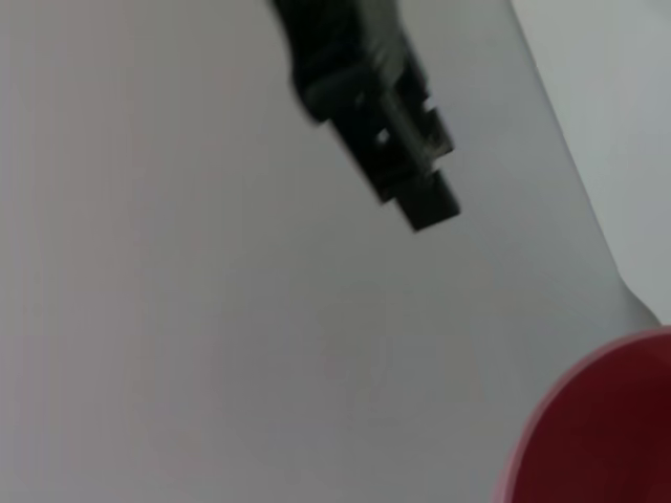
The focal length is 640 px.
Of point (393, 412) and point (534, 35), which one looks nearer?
point (393, 412)

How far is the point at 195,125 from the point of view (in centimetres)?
52.7

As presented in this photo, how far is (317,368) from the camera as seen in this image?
45.8 cm

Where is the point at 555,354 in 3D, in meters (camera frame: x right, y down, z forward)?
(0.170, 0.075, 0.482)

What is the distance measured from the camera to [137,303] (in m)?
0.464

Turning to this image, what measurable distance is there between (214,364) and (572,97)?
357 mm

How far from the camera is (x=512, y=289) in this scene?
1.641 feet

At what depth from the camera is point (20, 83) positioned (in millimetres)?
522

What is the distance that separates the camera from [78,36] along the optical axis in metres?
0.540

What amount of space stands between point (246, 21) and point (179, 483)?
386 mm

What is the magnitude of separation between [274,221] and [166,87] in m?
0.151

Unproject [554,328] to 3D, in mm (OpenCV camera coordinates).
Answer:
(172, 57, 490)

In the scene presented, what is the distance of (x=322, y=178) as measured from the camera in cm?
52.0

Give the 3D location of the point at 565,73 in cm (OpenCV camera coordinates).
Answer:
(19.6, -14.9, 53.2)

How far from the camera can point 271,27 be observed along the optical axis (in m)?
0.578

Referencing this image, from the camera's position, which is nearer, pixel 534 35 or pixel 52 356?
pixel 52 356

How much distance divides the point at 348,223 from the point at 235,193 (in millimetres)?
93

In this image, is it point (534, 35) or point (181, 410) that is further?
point (534, 35)

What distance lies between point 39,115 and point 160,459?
0.950 ft

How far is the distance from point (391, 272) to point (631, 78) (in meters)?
0.217

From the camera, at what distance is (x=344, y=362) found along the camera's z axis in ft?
1.515
